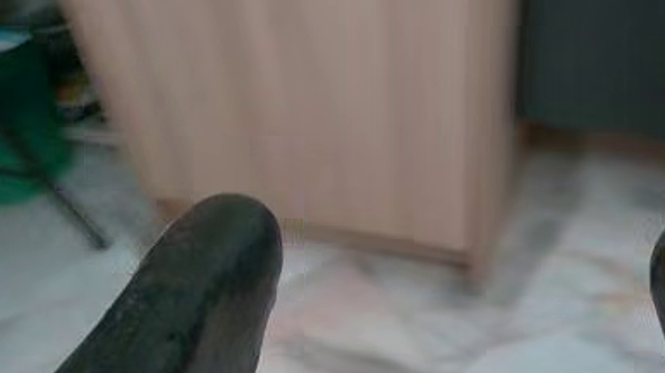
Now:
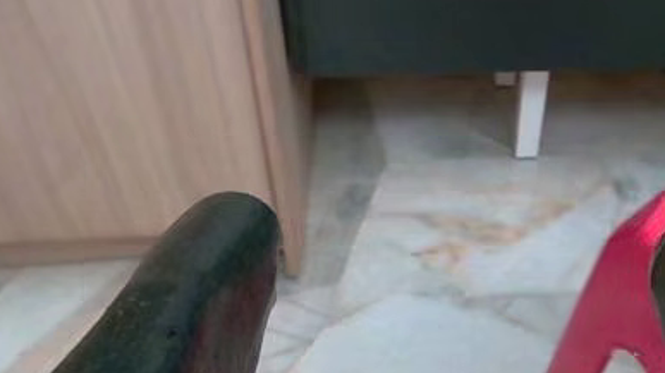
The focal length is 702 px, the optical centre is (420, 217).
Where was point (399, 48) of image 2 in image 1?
[613, 109]
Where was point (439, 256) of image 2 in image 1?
[610, 304]
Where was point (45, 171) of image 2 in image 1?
[296, 167]
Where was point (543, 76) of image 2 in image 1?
out of view
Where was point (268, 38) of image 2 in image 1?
[494, 91]
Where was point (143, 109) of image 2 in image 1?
[380, 134]
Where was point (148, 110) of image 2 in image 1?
[384, 136]
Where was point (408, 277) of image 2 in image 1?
[578, 318]
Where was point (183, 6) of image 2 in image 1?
[427, 60]
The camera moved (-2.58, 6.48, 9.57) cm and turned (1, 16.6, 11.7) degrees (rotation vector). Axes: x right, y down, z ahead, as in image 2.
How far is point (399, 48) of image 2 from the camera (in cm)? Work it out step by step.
In image 1: (613, 109)
Lens distortion: small
Corrected for the turn = (613, 109) rotated by (-1, -16.6, -11.7) degrees = (383, 109)
Disparity in y = 109 - 48 = 61 px
Pixels from centre = 109 - 217 = -108 px
Depth = (focal length * move down - pixels from centre * move ahead) / disparity = (702 * 6.48 - (-108) * 9.57) / 61 = (4548.96 - (-1033.56)) / 61 = 5582.52 / 61 = 91.5 cm
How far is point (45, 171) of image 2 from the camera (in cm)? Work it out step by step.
In image 1: (296, 167)
Lens distortion: small
Corrected for the turn = (296, 167) rotated by (-1, -16.6, -11.7) degrees = (62, 226)
Disparity in y = 226 - 171 = 55 px
Pixels from centre = 226 - 217 = 9 px
Depth = (focal length * move down - pixels from centre * move ahead) / disparity = (702 * 6.48 - 9 * 9.57) / 55 = (4548.96 - 86.13) / 55 = 4462.83 / 55 = 81.1 cm
